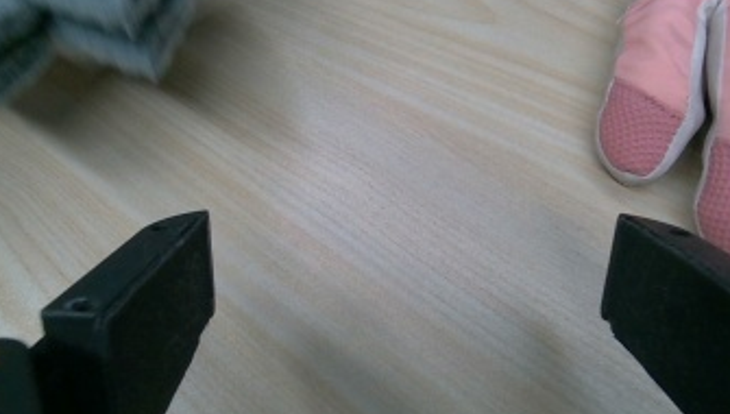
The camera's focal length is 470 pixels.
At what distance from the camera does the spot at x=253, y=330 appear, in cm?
about 12 centimeters
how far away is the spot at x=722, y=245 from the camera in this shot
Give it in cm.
about 11 centimeters
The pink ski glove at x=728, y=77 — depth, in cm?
about 12 centimeters
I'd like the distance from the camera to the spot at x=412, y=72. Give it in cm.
about 16 centimeters
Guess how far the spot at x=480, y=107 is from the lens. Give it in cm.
about 15 centimeters
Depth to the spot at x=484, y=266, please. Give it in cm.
about 13 centimeters
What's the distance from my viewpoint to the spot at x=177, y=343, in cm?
about 8 centimeters
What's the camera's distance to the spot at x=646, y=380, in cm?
about 11 centimeters
